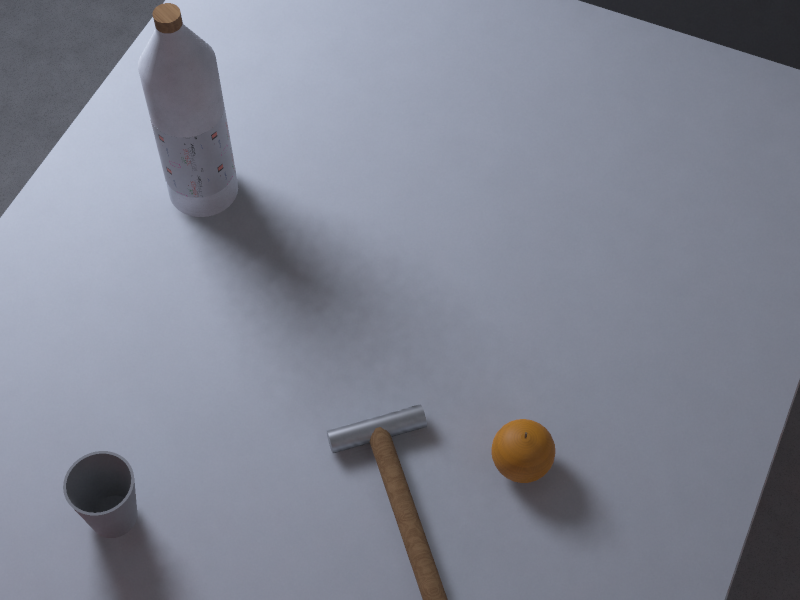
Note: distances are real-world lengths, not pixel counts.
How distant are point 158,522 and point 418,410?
1.018 feet

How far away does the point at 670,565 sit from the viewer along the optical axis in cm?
144.4

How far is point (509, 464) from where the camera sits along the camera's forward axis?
4.773 feet

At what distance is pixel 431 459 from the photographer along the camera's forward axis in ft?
4.96

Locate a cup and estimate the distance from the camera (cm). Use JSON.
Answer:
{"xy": [102, 492], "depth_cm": 147.7}

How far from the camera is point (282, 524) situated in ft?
4.83

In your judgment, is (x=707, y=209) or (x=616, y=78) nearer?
(x=707, y=209)

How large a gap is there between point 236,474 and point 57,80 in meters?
1.63

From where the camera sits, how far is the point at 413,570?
1.43m

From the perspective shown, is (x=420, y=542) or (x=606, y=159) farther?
(x=606, y=159)

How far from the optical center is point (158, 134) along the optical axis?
158.3 cm

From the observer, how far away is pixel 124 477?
144.9cm

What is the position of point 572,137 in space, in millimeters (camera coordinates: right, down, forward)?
(224, -211, 1762)

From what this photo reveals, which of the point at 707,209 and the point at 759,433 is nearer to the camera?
the point at 759,433

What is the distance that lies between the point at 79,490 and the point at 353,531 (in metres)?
0.30

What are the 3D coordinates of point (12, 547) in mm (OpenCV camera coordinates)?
(-418, 267, 1460)

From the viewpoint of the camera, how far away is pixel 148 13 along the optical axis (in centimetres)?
299.4

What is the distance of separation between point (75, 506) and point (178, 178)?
439 mm

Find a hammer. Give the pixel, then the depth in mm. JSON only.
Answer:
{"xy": [396, 485], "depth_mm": 1469}
